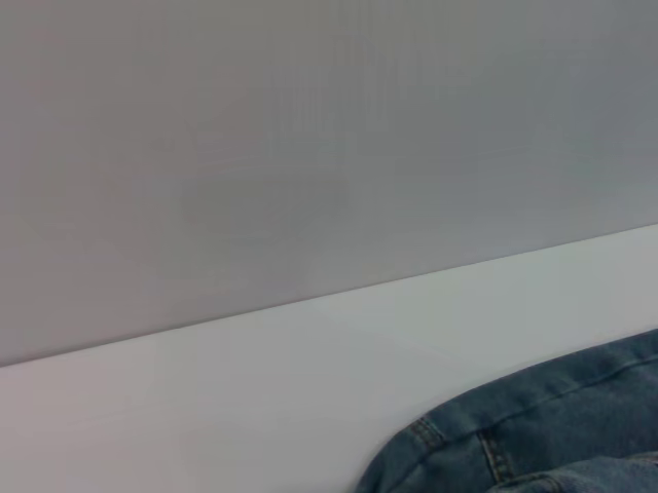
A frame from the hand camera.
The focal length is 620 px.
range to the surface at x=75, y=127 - 307 mm
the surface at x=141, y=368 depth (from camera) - 405 mm
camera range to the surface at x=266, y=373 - 398 mm
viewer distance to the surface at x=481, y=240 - 447 mm
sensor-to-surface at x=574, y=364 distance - 389 mm
